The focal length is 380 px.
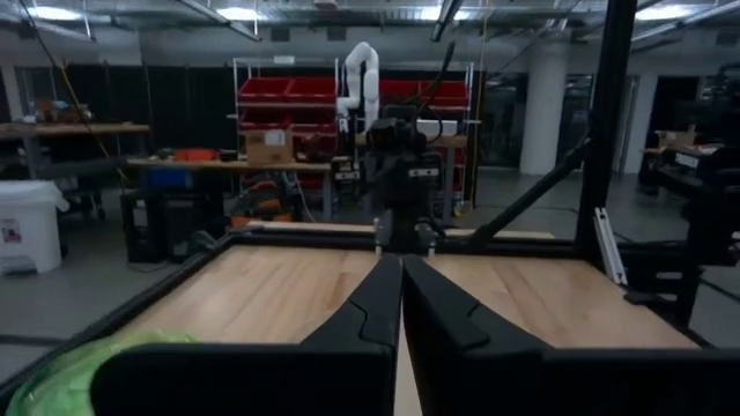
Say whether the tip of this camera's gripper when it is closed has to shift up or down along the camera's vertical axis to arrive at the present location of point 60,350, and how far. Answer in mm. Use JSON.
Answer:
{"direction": "down", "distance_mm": 135}

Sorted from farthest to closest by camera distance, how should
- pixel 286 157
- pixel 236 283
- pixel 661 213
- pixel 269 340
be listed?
pixel 661 213, pixel 286 157, pixel 236 283, pixel 269 340

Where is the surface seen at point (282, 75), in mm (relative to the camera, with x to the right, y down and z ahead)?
(-1041, -1566, 4299)

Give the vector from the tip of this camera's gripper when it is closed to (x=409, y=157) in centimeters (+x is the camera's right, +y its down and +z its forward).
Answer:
(5.0, -10.7, 50.3)

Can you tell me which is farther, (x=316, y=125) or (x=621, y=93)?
(x=316, y=125)

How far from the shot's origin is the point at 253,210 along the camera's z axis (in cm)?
268.2

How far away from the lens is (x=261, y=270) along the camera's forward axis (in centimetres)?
68.5

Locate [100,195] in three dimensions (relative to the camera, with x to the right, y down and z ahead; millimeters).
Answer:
(-2665, -154, 3617)

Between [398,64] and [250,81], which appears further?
[398,64]

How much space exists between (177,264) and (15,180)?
64.61 inches

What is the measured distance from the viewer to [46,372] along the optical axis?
1.229 ft

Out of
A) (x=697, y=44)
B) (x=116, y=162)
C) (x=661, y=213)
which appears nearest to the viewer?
(x=116, y=162)

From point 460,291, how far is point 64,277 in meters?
3.296

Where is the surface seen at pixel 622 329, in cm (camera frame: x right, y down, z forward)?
(33.4, 15.9, 49.6)

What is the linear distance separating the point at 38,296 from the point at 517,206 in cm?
285.6

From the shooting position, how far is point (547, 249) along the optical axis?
0.761 m

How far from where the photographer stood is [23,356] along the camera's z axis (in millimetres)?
1707

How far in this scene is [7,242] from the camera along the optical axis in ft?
8.312

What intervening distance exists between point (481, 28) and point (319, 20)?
2035mm

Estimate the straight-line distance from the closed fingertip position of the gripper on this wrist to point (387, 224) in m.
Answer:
0.679

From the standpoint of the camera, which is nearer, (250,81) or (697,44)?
(250,81)

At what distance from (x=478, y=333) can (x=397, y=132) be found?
557mm

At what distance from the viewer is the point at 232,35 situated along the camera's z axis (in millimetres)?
4737

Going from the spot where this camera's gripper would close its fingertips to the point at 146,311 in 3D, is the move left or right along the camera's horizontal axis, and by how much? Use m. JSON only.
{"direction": "left", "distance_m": 0.336}

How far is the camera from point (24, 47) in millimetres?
4069

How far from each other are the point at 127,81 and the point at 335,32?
8.112ft

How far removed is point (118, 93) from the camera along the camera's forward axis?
405.2 cm
